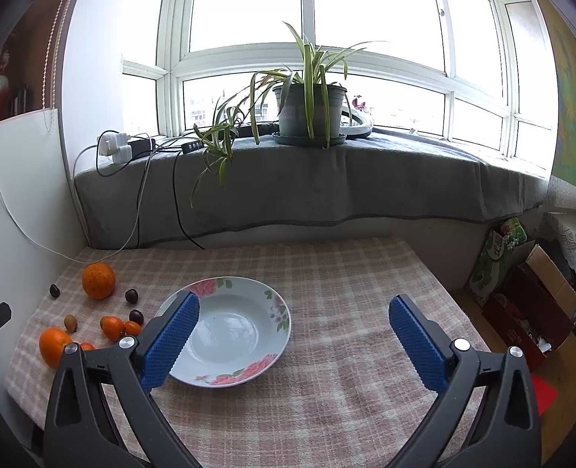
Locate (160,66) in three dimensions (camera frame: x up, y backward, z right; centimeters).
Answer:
(84.1, -79.4, -64.9)

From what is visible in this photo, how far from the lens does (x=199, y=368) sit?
212 millimetres

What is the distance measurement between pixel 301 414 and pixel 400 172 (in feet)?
1.466

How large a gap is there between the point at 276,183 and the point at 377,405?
0.382 meters

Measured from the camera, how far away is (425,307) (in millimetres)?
291

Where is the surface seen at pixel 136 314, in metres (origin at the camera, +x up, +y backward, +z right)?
(-0.120, -0.273, -0.226)

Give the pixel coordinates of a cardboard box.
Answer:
[533, 318]

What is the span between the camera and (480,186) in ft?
1.403

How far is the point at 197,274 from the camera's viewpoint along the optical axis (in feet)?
1.261

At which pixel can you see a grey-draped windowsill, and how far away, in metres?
(328, 180), 0.404 metres

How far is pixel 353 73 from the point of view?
0.937 meters

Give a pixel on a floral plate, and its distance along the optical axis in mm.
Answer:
[231,329], 276 mm

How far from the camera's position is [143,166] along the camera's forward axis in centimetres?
38.4

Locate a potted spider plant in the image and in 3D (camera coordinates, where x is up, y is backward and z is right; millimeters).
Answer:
[309,110], at (201, -333, 35)

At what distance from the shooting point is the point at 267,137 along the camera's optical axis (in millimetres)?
480

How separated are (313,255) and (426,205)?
287 mm

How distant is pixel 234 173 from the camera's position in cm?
41.0

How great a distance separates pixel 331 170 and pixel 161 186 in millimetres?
334

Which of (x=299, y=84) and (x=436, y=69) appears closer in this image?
(x=299, y=84)

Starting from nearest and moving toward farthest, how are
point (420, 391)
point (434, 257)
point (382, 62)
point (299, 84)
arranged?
point (420, 391)
point (299, 84)
point (434, 257)
point (382, 62)

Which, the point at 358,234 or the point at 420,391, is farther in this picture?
the point at 358,234
